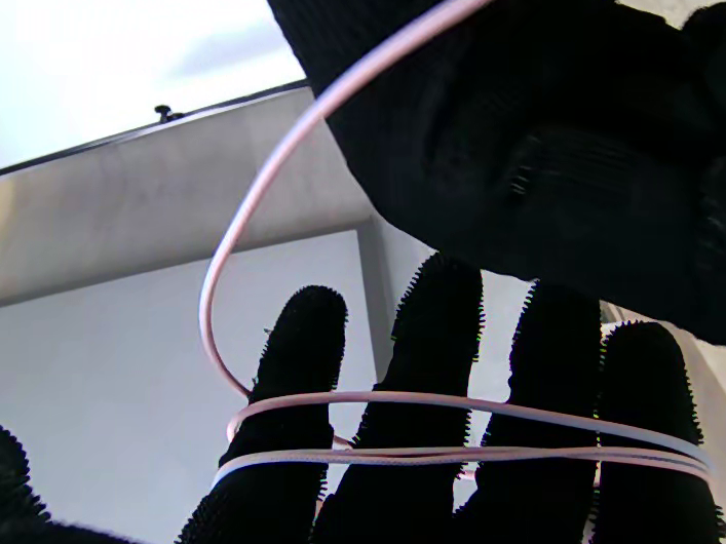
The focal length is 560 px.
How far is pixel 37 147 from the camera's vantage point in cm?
179.7

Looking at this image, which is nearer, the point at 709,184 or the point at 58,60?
the point at 709,184

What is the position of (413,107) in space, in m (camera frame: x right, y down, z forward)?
(0.008, -0.026, 0.089)

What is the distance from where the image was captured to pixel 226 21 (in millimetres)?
1539

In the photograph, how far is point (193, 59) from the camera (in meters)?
1.613

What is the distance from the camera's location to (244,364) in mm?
671

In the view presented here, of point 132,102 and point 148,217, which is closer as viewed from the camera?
point 148,217

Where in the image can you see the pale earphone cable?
[481, 455]

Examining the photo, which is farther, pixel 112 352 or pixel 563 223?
pixel 112 352

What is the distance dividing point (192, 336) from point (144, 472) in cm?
17.5

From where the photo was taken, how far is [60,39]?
1.545 metres

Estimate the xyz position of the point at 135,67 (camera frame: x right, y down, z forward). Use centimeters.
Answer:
(-66.3, -59.5, 162.1)

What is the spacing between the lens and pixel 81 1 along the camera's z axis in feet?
4.834

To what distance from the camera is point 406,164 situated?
0.094 m

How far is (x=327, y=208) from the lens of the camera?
2.746 feet

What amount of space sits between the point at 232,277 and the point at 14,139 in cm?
143.4

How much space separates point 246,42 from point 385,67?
1662mm
